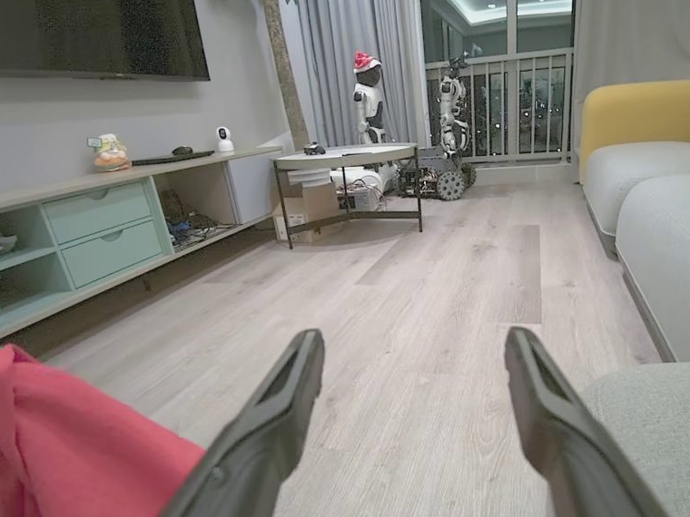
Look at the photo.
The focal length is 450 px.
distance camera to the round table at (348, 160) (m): 2.30
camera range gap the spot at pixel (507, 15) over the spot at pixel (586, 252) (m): 1.63
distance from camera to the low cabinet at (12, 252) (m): 1.60
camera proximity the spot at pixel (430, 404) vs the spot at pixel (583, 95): spot at pixel (430, 404)
